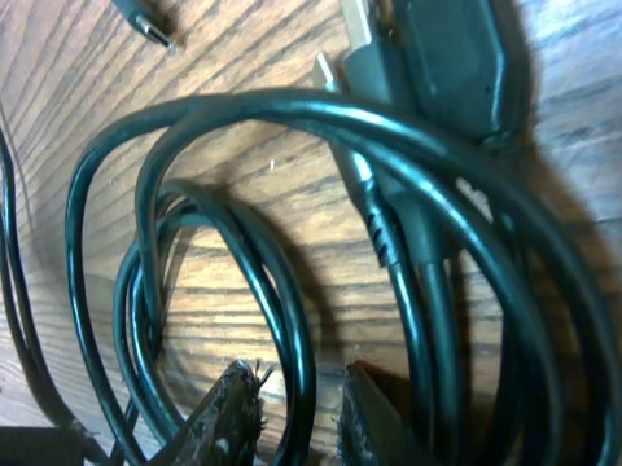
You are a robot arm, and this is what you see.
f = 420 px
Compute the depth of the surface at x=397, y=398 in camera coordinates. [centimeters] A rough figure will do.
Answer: It's roughly 9 cm from the lens.
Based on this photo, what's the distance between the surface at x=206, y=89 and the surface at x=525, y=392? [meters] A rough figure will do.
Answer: roughly 0.10 m
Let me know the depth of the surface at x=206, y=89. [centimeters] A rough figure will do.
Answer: 11 cm from the camera.
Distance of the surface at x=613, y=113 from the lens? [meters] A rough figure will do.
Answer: 0.06 m, roughly.
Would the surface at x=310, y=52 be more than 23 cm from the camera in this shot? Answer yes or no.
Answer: no
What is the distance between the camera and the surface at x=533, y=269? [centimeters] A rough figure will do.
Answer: 7 cm or so.
